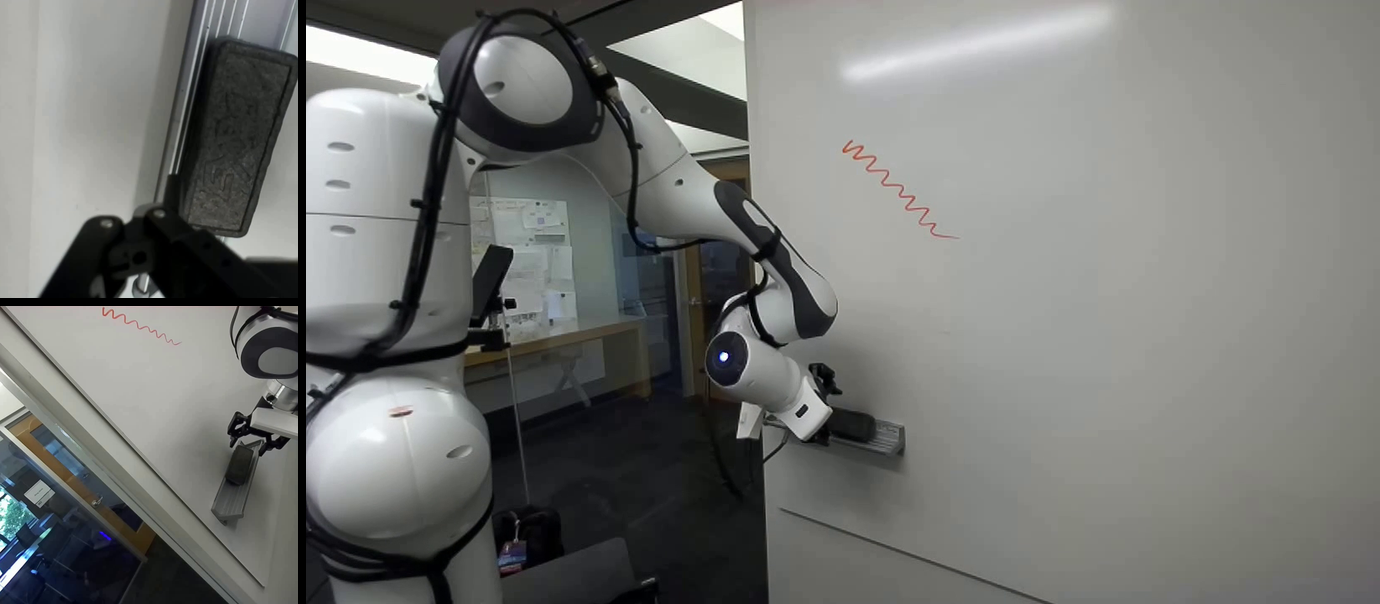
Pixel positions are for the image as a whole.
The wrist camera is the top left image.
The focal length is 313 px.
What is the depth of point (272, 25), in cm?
20.8
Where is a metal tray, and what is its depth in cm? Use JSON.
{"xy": [233, 19], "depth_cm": 20.4}
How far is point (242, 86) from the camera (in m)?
0.182
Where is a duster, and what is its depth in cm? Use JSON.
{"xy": [244, 136], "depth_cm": 19.2}
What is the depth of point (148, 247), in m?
0.114
